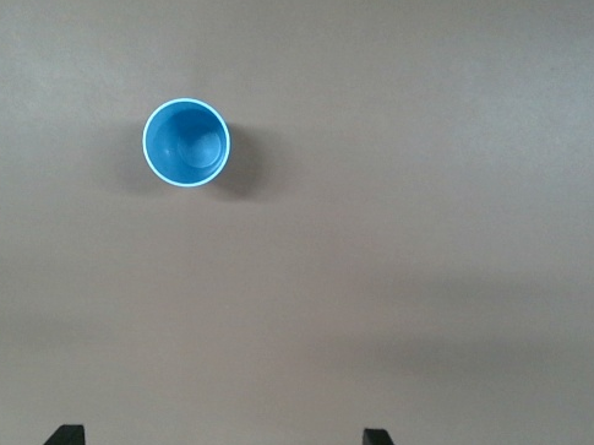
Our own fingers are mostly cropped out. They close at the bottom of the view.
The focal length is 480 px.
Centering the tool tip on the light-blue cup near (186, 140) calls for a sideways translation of 6.7 cm left.
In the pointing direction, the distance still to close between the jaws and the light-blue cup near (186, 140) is 38.8 cm.
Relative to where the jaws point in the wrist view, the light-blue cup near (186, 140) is 15.6 cm up.
